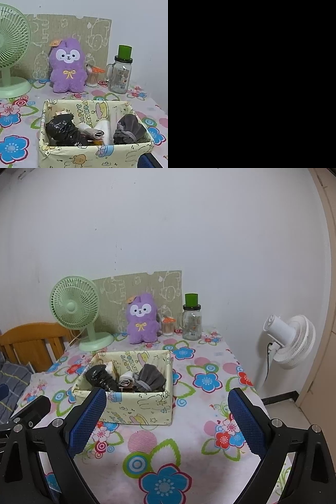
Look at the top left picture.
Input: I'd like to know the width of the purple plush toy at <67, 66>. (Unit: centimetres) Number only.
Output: 13.0
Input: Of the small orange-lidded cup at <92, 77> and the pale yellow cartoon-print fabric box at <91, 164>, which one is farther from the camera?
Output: small orange-lidded cup
